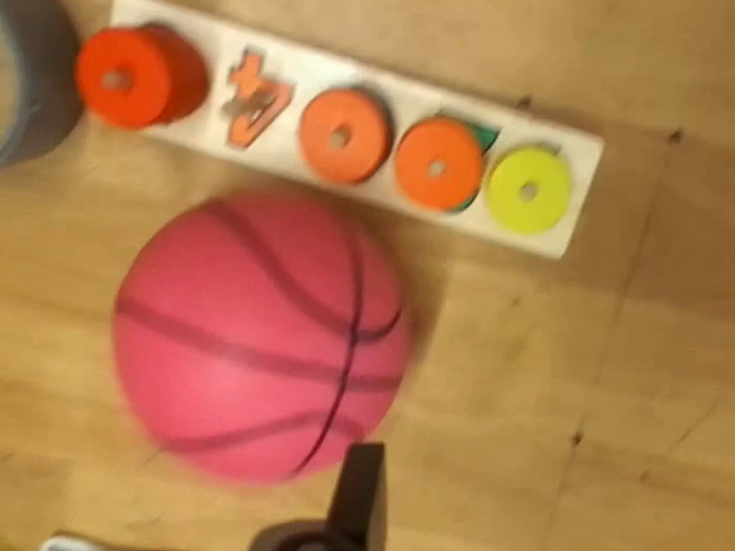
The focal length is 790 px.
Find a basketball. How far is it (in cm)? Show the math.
Position in the image: (261, 322)
Opposite edges: (118, 373), (400, 300)
Size in the image = √((400 - 118)² + (373 - 300)²) = 291 px
Physical size ≈ 11.3 cm
Distance from the camera = focal length · physical size / size in the image = 790 · 11.3 / 291 = 30.7 cm
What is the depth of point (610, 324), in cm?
38.5
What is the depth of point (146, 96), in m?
0.31
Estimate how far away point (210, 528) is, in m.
0.44
